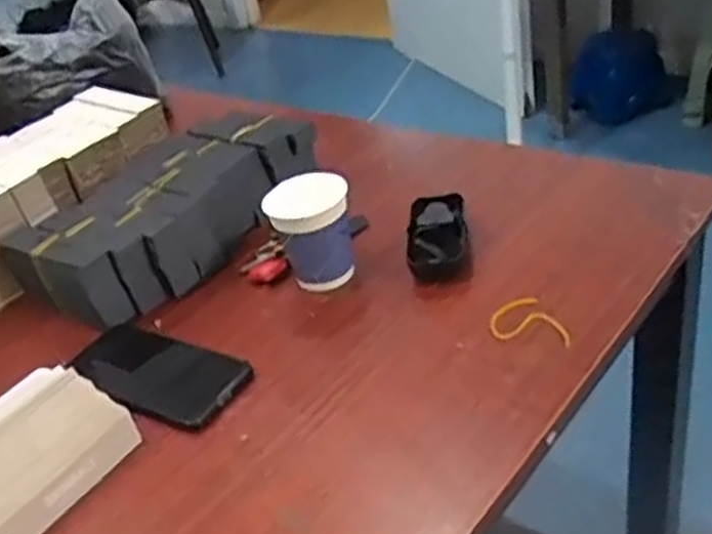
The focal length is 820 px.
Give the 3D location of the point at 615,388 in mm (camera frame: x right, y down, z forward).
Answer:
(403, 190, 1259)

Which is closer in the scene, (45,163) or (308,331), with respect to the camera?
(308,331)

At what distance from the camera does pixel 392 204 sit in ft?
2.79

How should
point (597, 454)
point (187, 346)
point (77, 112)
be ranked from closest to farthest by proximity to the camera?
point (187, 346) < point (77, 112) < point (597, 454)

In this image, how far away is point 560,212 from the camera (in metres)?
0.75

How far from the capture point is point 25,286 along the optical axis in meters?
0.83

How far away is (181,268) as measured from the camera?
78.2cm

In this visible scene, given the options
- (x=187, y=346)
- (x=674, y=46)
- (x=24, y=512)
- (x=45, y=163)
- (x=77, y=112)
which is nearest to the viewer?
(x=24, y=512)

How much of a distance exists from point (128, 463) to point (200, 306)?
0.19 metres

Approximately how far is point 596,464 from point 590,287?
29.82 inches

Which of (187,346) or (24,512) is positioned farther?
(187,346)

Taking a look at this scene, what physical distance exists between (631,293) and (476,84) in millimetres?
2318

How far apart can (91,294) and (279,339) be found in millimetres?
171

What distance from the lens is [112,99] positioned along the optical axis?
956 millimetres

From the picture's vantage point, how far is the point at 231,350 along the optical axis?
71.8cm

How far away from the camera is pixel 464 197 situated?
2.629ft

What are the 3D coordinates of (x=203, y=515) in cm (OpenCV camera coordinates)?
(-10.4, 16.9, 55.9)

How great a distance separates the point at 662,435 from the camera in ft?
3.21

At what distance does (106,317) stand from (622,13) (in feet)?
7.55

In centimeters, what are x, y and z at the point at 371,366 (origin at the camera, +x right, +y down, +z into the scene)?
(1.2, 8.0, 65.6)

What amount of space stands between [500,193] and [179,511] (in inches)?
17.07

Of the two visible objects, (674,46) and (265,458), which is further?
(674,46)

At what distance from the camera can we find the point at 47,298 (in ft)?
2.70
